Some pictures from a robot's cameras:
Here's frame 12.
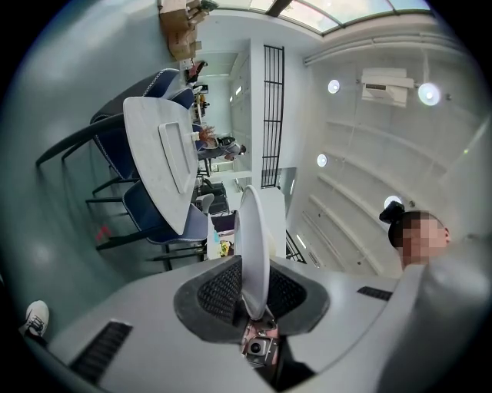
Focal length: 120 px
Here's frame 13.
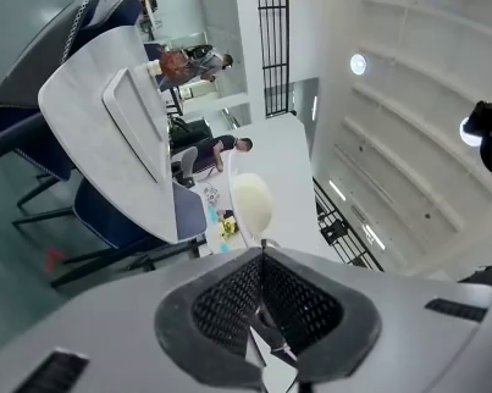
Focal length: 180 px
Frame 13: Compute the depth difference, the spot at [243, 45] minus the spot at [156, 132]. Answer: 2.61 meters
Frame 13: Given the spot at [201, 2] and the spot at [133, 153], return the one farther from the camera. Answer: the spot at [201, 2]
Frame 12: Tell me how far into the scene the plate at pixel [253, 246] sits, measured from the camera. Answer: 0.10 meters
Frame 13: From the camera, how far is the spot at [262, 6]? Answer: 2.72 meters
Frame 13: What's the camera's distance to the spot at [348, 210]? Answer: 6.57 meters
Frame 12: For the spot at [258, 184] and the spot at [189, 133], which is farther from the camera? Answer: the spot at [258, 184]
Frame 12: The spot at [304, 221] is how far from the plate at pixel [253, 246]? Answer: 7.51 meters
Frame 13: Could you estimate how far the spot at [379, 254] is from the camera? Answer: 5.57 meters
